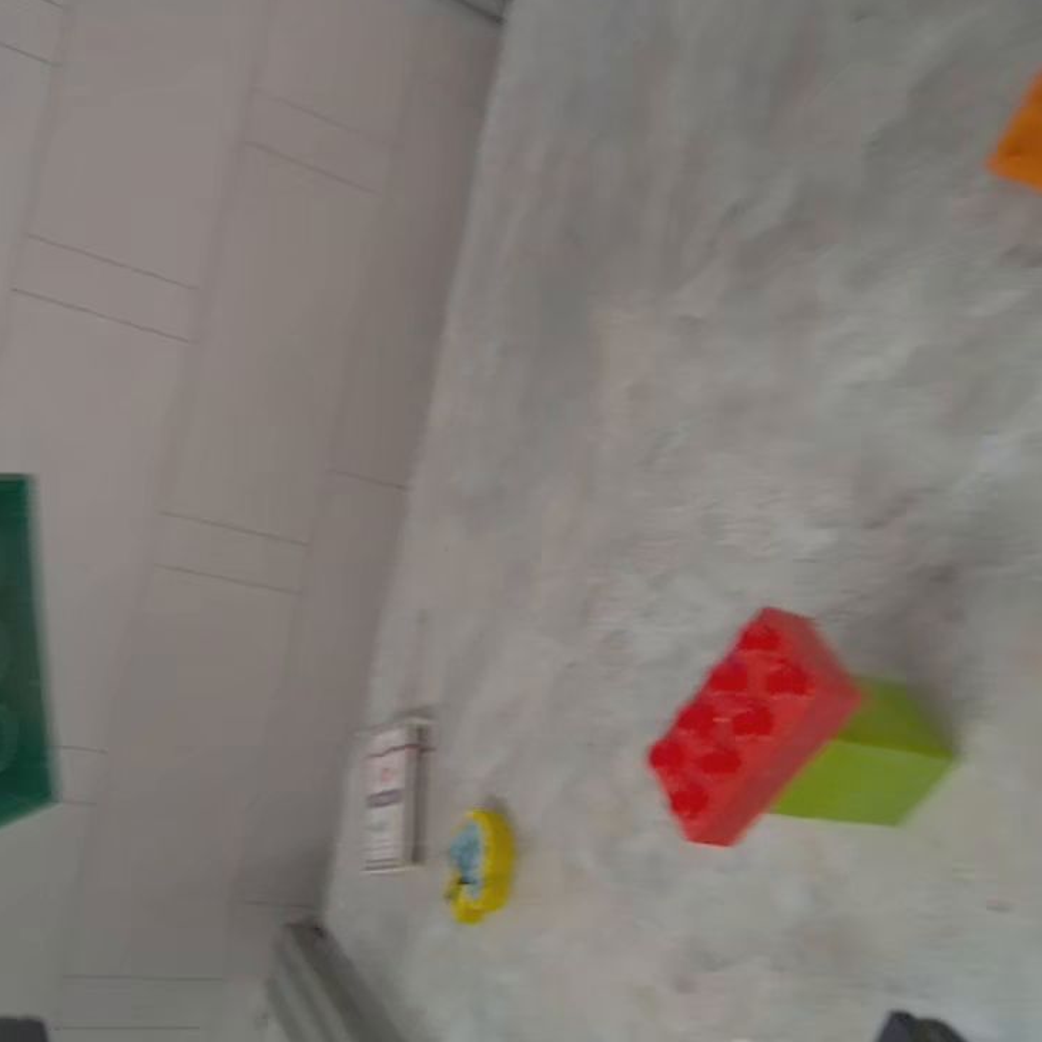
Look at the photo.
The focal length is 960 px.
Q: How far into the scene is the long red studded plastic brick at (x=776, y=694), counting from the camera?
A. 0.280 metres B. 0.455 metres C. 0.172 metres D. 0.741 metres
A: A
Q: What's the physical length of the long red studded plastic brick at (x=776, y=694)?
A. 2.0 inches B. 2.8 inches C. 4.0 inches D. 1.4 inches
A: B
